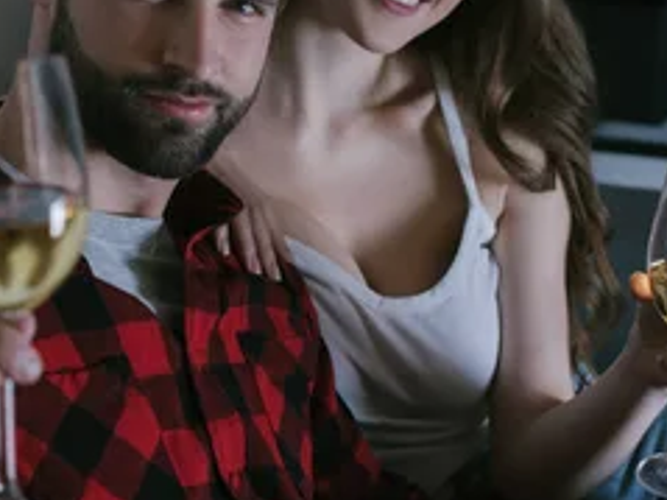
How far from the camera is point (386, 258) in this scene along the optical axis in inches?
79.6

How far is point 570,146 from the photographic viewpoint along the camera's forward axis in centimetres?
210

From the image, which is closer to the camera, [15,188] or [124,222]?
[15,188]

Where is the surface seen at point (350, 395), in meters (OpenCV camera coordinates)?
(0.02, 0.13, 1.97)

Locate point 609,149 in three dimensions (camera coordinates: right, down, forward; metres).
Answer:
(0.42, -0.16, 3.37)

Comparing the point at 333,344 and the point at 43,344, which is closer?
the point at 43,344

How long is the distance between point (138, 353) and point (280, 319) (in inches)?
8.4

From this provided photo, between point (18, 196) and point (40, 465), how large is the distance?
0.44 metres

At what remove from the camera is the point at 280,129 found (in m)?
2.05

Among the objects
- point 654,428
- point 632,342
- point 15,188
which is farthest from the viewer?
point 654,428

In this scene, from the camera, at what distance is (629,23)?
3.35m

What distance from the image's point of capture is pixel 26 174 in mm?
1064

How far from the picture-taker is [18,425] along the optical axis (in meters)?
1.45

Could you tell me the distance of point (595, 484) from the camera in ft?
6.39

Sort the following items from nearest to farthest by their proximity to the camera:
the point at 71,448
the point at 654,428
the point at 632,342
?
the point at 71,448 → the point at 632,342 → the point at 654,428

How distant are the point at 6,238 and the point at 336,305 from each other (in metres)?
0.93

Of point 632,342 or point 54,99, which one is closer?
point 54,99

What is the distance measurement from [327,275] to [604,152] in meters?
1.53

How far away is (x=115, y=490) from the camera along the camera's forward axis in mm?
1499

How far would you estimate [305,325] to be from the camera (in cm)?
179

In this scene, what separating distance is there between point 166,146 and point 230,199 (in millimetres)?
196

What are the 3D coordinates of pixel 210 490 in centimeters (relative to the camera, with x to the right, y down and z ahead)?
(-9, 18, 158)

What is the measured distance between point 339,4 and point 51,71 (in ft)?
3.13
